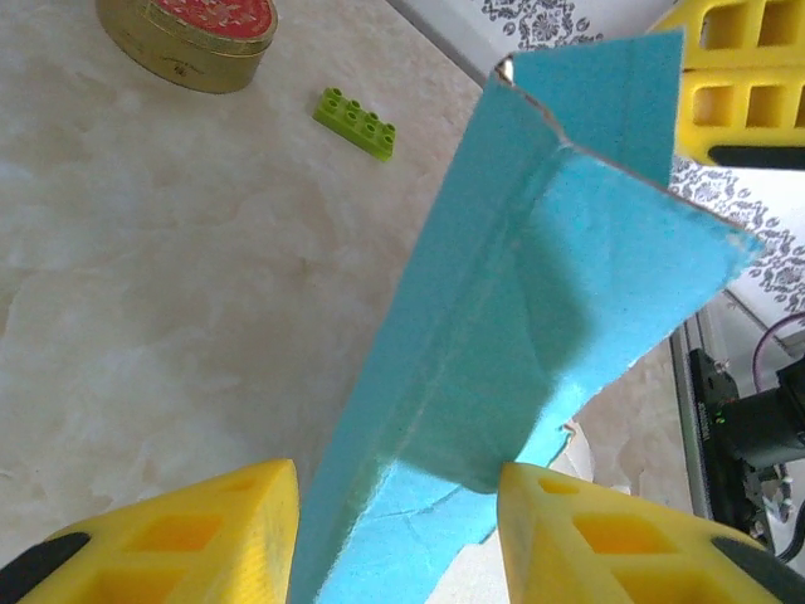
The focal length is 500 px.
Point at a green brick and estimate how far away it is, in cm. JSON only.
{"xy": [340, 112], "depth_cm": 36.1}
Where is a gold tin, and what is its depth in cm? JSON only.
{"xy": [203, 44], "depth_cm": 27.6}
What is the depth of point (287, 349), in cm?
25.2
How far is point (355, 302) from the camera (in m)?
0.293
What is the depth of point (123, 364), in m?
0.203
